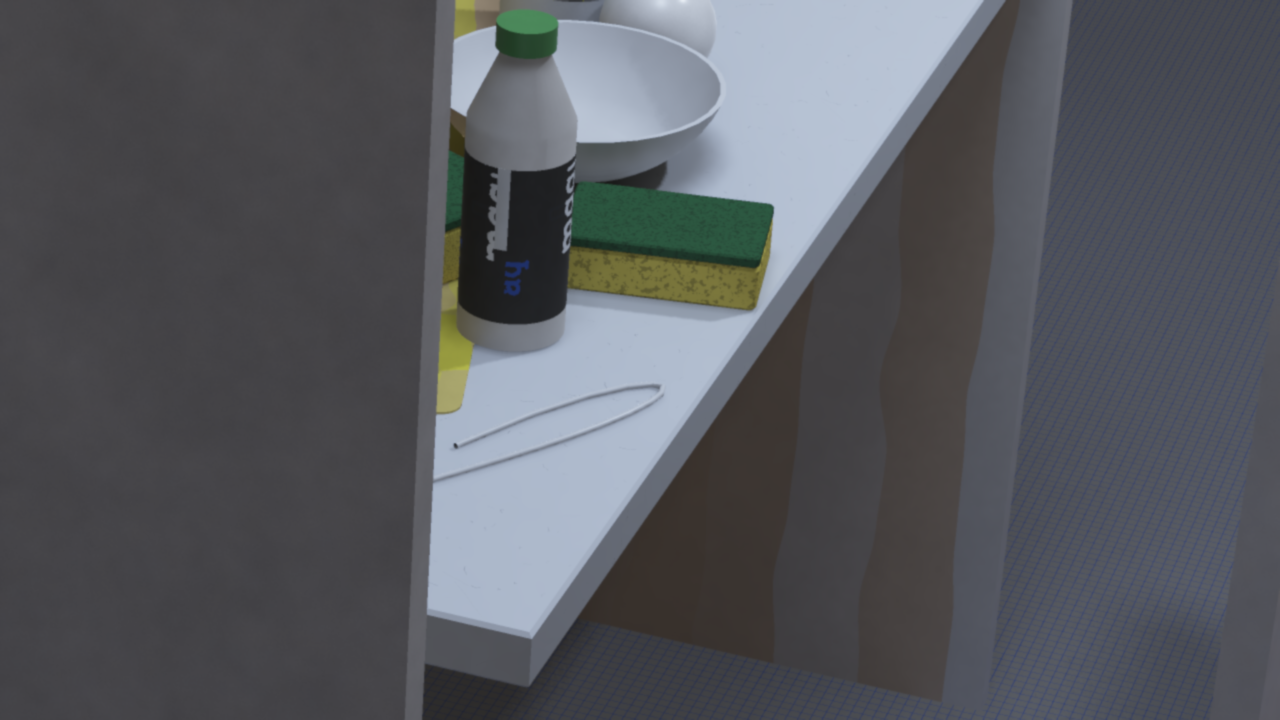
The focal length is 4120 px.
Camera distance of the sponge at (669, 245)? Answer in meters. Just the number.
2.09
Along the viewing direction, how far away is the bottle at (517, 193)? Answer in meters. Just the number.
2.00
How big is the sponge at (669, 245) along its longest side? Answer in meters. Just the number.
0.10
